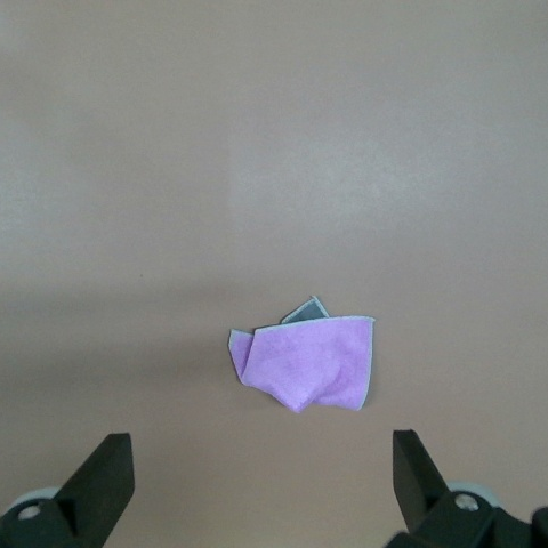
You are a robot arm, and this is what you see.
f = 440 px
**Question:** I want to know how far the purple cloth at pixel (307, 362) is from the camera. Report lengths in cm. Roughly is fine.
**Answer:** 61 cm

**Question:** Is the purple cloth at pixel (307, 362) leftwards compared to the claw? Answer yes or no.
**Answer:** no

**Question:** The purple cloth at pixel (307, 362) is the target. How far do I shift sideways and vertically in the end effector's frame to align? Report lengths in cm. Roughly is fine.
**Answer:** right 3 cm, down 11 cm

